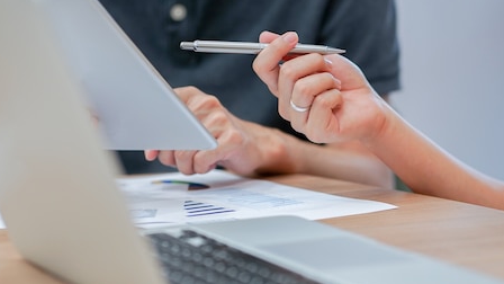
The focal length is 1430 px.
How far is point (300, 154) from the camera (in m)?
1.55
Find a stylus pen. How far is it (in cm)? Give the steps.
Location: (251, 47)
Edges: (179, 45), (344, 50)
Size in pixels = √((344 − 179)² + (50 − 45)²) = 165 px
True size ≈ 14.5 cm
Depth = focal length × true size ÷ size in pixels = 1430 × 14.5 ÷ 165 = 125.7 cm
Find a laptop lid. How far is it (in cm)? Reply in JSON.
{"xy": [35, 139], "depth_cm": 87.0}
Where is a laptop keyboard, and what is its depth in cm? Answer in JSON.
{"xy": [228, 275], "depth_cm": 87.8}
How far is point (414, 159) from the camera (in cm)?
136.2
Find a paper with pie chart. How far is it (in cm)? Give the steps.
Location: (228, 200)
Edges: (125, 195), (393, 206)
Size in pixels = √((393 − 125)² + (206 − 195)²) = 268 px
True size ≈ 24.1 cm
Depth = focal length × true size ÷ size in pixels = 1430 × 24.1 ÷ 268 = 128.6 cm
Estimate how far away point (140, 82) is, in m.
1.18
